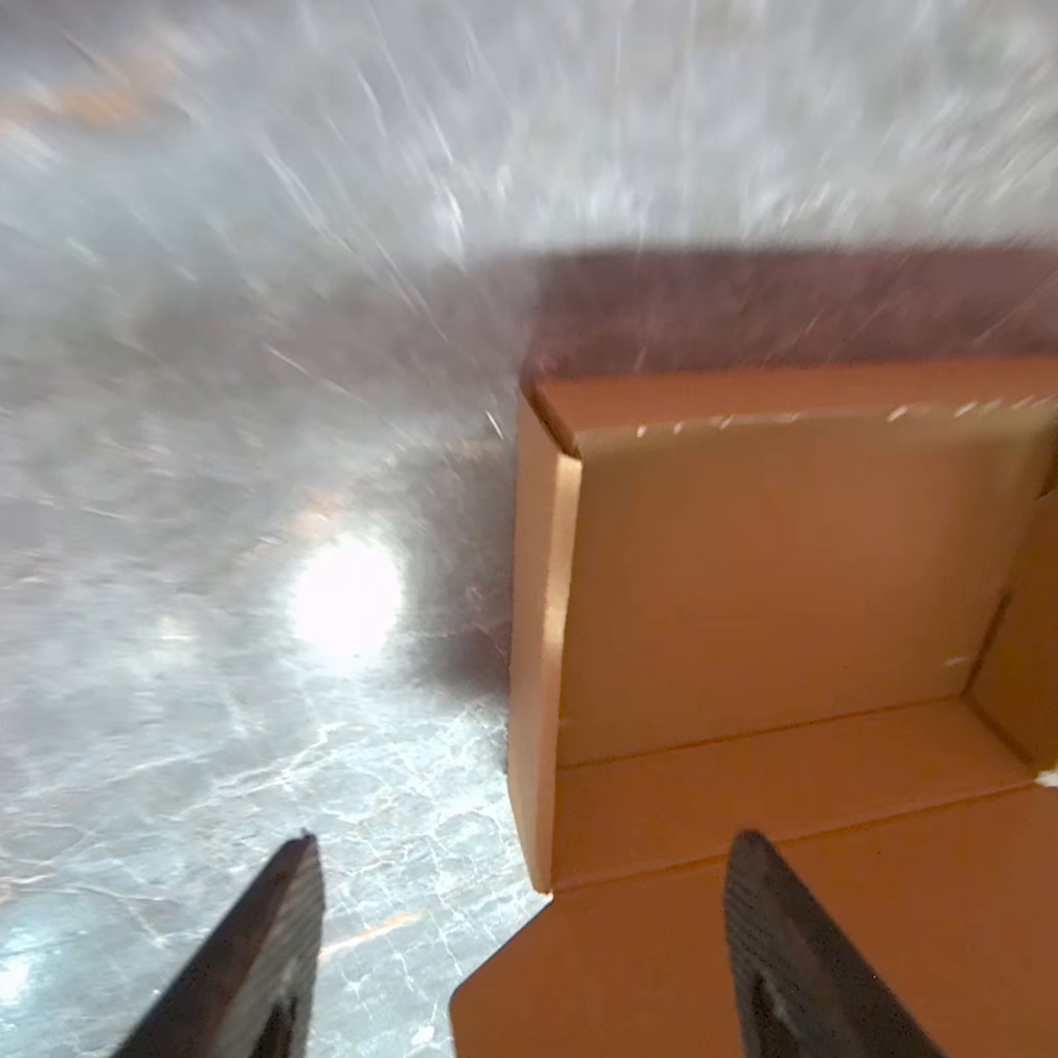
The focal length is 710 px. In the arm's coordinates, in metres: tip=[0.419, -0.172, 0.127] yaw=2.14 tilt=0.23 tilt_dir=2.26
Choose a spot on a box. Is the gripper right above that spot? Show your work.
Box: at (809, 589)
Where the gripper would land: (419, 485)
Error right in the image ≈ 0.134 m
Error up in the image ≈ -0.054 m
Image right, in the arm's axes = (cos(yaw), sin(yaw)) = (cos(2.14), sin(2.14)) = (-0.539, 0.842)
Image up, in the arm's axes = (-sin(yaw), cos(yaw)) = (-0.842, -0.539)
Move = error right × image right + error up × image up = 0.134 × (-0.539, 0.842) + (-0.054) × (-0.842, -0.539) = (-0.027, 0.142) m
New position = tip + move = (0.419, -0.172) + (-0.027, 0.142) = (0.392, -0.030) m
Length of the move = √((-0.027)² + 0.142²) = 0.145 m
Lined up (within 0.02 m)? 0.145 ≥ 0.02, so no
